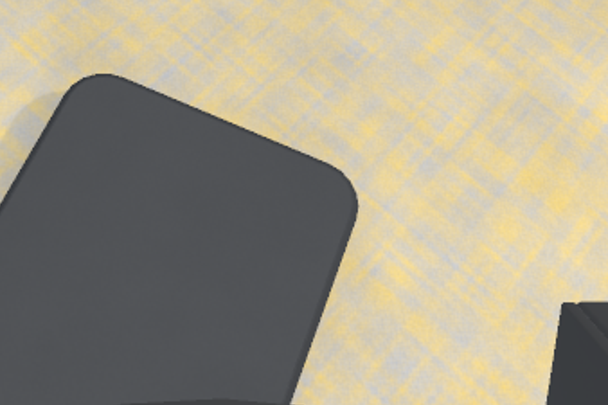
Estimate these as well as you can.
Q1. How far left or right of the fingertips is the phone located at <126, 278>? Round it.
A1. Probably 2 cm to the left.

